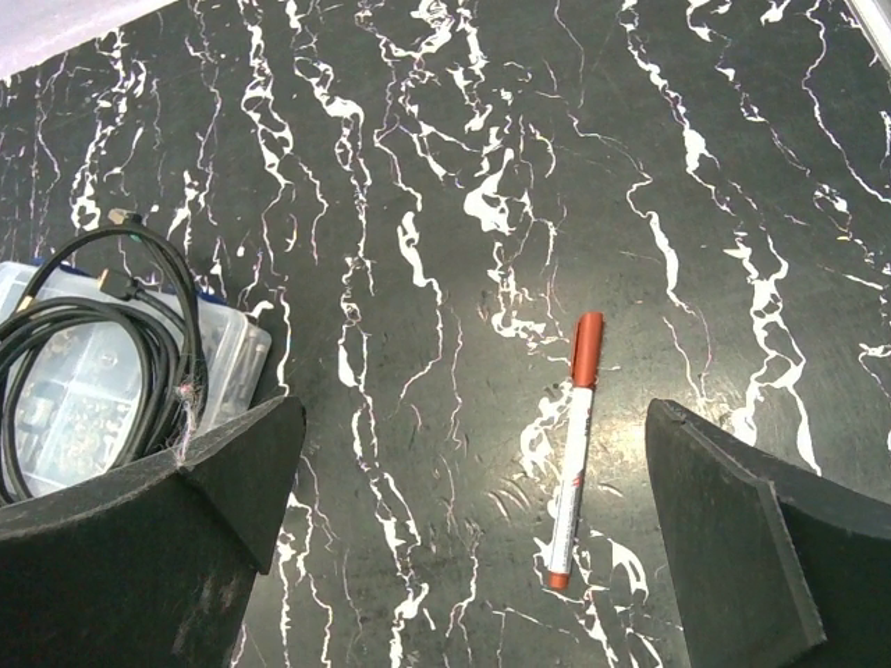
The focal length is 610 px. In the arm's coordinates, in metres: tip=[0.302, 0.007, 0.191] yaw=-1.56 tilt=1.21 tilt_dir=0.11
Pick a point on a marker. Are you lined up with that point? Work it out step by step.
Marker: pixel (574, 444)
Spot straight below the gripper: (575, 477)
Offset right in the image ~ 0.000 m
Offset up in the image ~ 0.017 m
Image right, in the arm's axes = (cos(yaw), sin(yaw)) = (cos(-1.56), sin(-1.56)) = (0.011, -1.000)
Image up, in the arm's axes = (-sin(yaw), cos(yaw)) = (1.000, 0.011)
Move = offset right * image right + offset up * image up = 0.000 * (0.011, -1.000) + 0.017 * (1.000, 0.011) = (0.017, 0.000) m
New position = tip + move = (0.302, 0.007) + (0.017, 0.000) = (0.319, 0.007) m
Length of the move = sqrt(0.017**2 + 0.000**2) = 0.017 m
Lined up (within 0.02 m)? 0.017 < 0.02, so yes
